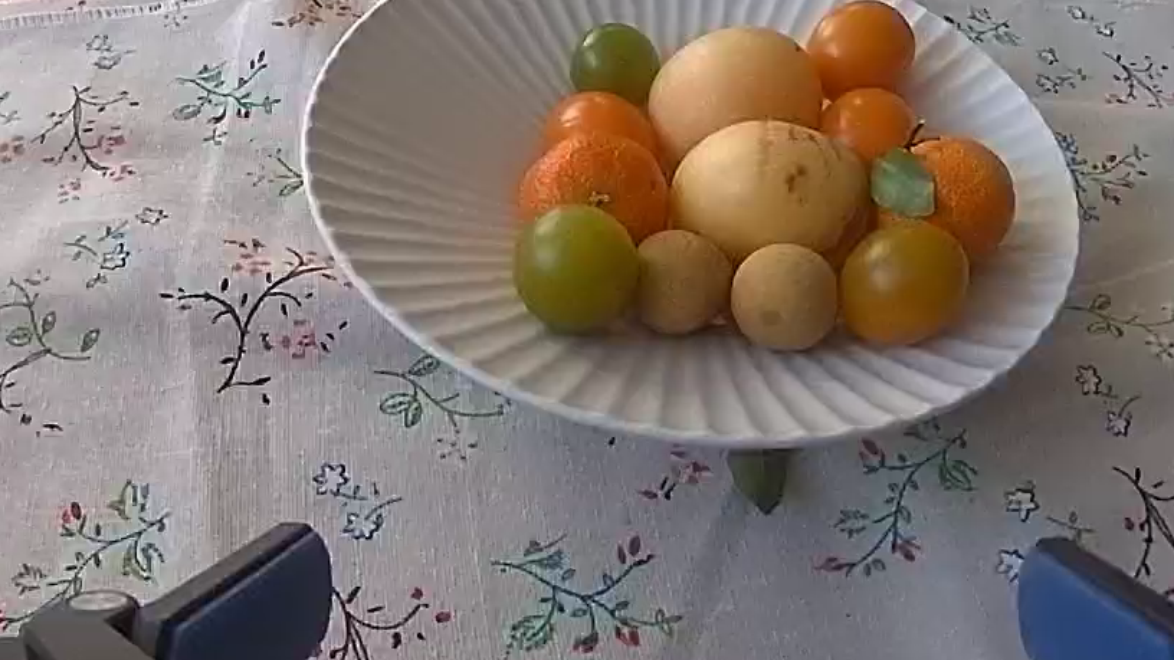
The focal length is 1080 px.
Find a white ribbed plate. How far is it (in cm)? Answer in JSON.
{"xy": [432, 98], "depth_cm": 30.0}
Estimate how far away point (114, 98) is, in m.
0.328
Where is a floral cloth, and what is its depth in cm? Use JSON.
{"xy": [16, 331], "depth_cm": 25.9}
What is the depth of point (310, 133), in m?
0.264
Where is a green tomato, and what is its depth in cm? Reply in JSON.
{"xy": [576, 253], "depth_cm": 24.2}
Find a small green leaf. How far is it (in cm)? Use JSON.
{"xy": [904, 189], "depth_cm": 26.2}
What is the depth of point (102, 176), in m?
0.304
